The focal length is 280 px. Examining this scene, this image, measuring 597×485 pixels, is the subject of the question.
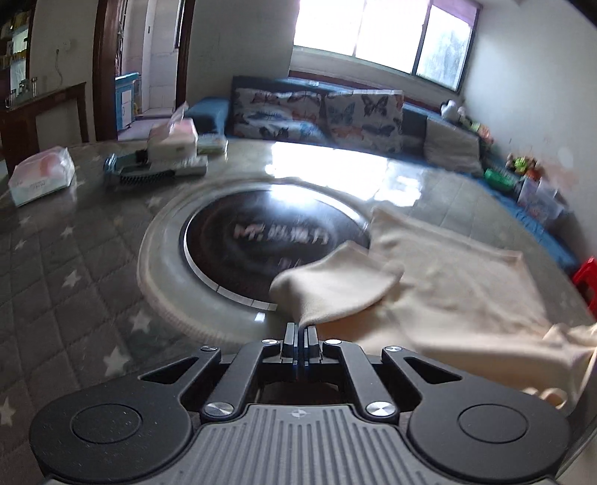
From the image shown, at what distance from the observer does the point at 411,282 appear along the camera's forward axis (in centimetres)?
28.7

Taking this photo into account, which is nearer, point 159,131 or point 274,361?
point 274,361

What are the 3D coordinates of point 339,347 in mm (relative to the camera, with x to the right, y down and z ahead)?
(15, 32, 100)

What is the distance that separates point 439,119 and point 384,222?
7.151ft

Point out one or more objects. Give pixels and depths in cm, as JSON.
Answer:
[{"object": "grey star-patterned table cover", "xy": [75, 269], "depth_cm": 22.6}, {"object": "brush", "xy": [138, 172], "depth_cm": 37.3}, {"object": "black round hotplate", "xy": [276, 243], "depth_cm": 31.6}, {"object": "cream garment", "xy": [455, 276], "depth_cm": 31.3}]

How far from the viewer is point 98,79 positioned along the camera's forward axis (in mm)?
1441

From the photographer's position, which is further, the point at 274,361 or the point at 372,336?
the point at 372,336

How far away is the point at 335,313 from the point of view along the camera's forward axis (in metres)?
0.19

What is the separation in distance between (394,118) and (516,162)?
3.836ft

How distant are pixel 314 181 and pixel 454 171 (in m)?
1.92

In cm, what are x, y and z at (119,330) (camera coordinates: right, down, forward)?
(-15.3, 5.8, 19.2)

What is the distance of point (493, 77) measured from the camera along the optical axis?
184.5 cm

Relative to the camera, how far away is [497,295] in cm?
29.6

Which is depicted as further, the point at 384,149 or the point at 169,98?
the point at 169,98

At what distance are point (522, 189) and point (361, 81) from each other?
170.7cm

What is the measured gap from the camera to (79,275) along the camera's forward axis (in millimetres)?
222

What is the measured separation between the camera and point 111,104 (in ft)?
5.64

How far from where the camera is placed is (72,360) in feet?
0.52
